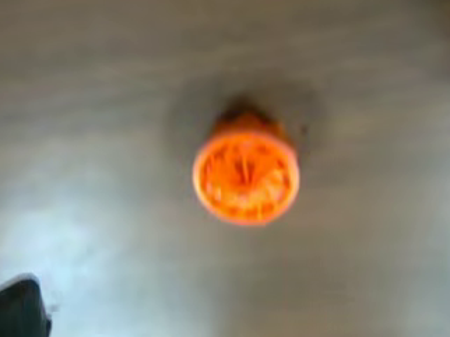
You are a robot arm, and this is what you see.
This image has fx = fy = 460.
Is the width of the orange ridged disc above 3 centimeters? Reply YES or NO. YES
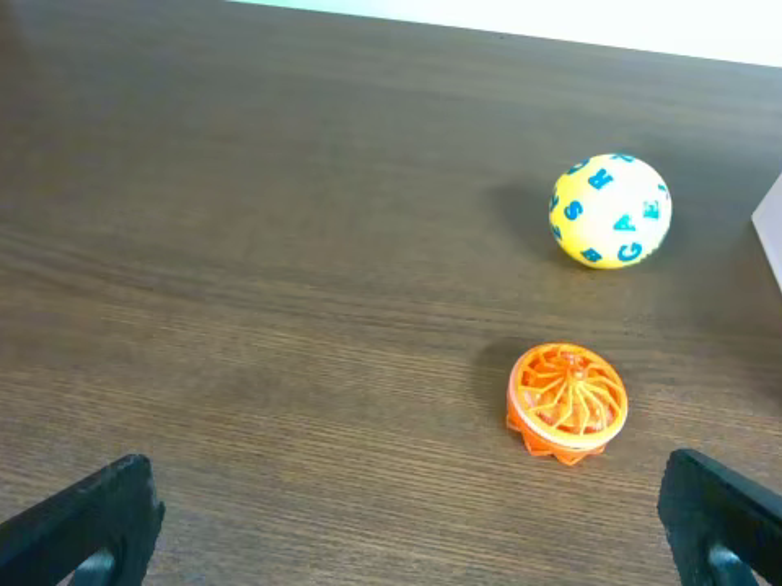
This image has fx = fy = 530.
Is the width of the ball above 10 centimeters? Reply YES or NO. NO
